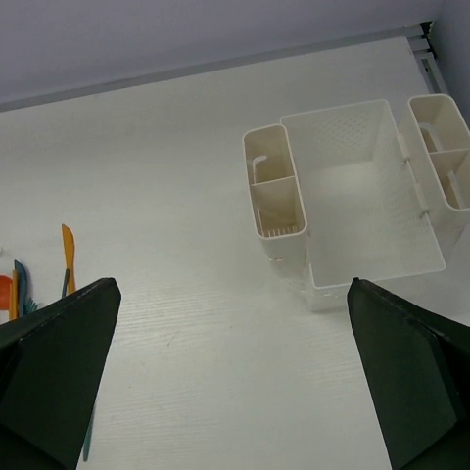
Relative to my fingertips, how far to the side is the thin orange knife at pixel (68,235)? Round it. left: 0.22 m
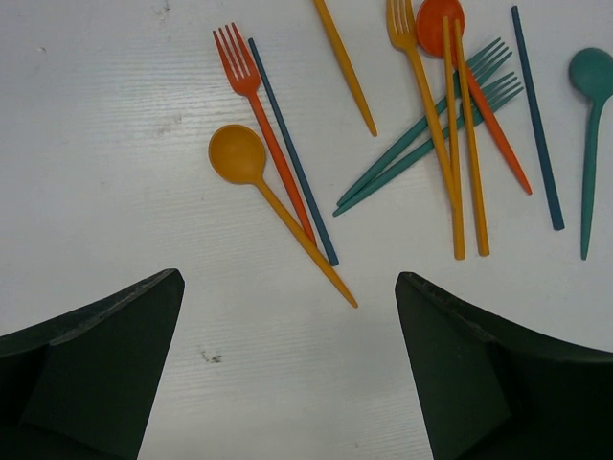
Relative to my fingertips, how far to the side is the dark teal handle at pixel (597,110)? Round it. right: 0.25 m
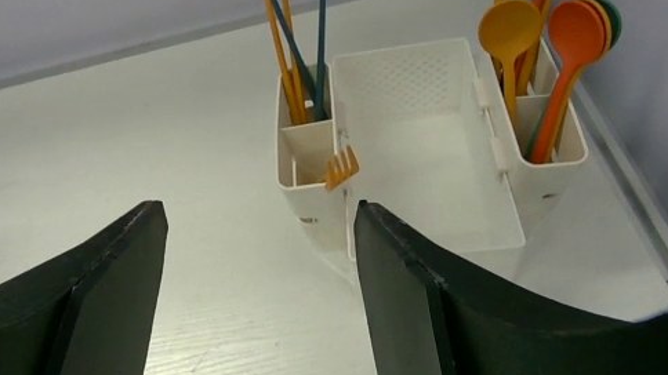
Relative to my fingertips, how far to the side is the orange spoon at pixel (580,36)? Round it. right: 0.20 m
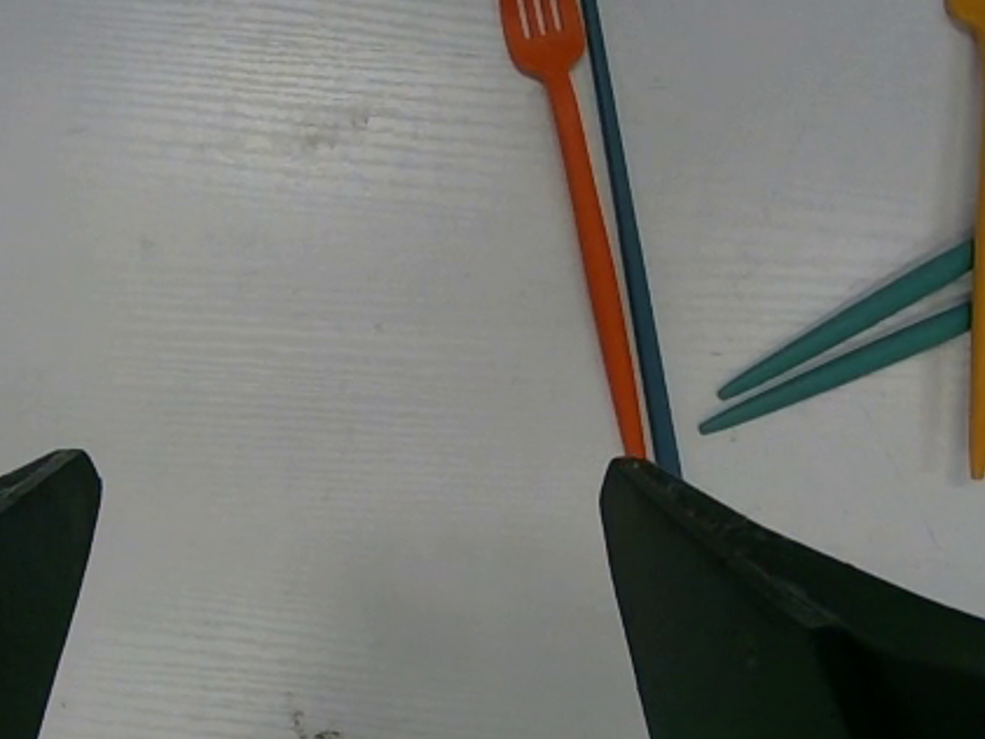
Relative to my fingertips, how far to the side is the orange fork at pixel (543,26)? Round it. right: 0.05 m
